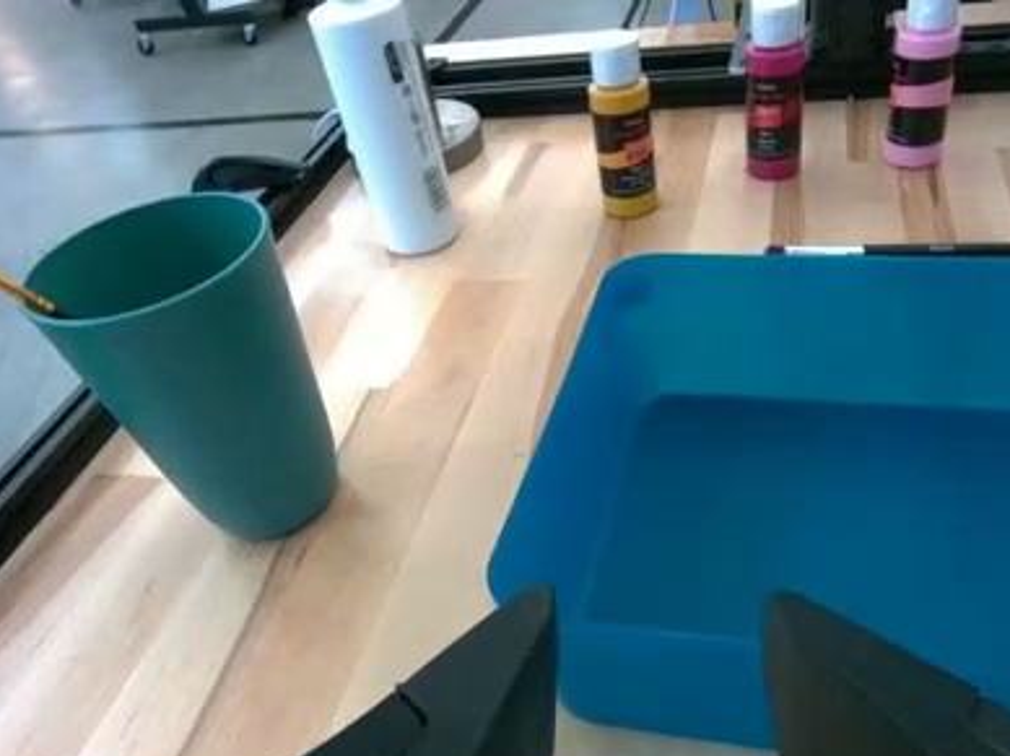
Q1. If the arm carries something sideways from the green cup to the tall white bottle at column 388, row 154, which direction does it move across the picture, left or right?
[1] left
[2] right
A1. [2]

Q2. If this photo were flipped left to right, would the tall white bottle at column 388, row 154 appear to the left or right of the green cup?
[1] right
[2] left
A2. [2]

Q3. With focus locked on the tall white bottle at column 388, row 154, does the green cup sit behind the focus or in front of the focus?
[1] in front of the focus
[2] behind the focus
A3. [1]

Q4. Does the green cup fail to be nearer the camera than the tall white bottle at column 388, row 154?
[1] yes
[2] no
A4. [2]

